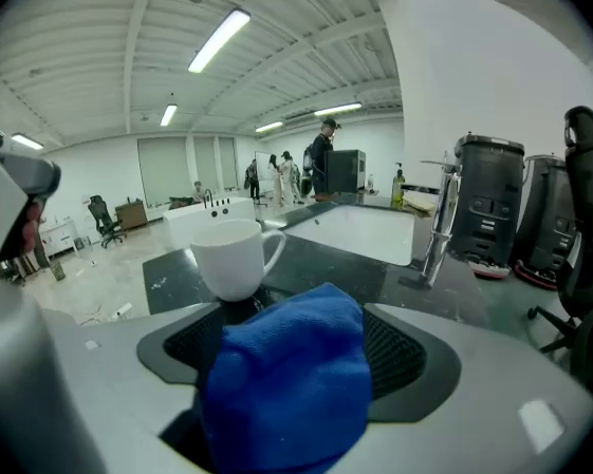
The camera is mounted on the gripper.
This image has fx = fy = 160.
<question>Are the camera and the mug near 229,258 less than 0.3 metres apart?</question>
<answer>Yes.</answer>
<question>What's the camera depth reading for the surface at 212,288?</question>
<answer>Approx. 0.165 metres.</answer>
<question>If you measured straight from the surface at 204,292 to the mug near 229,258 with a ruler, what would you get?</question>
<answer>Approx. 0.090 metres.</answer>
<question>Tell me the distance from the camera to the surface at 432,281.</question>
<answer>Approx. 0.190 metres.</answer>
<question>depth from camera for the surface at 311,276</question>
<answer>Approx. 0.228 metres.</answer>
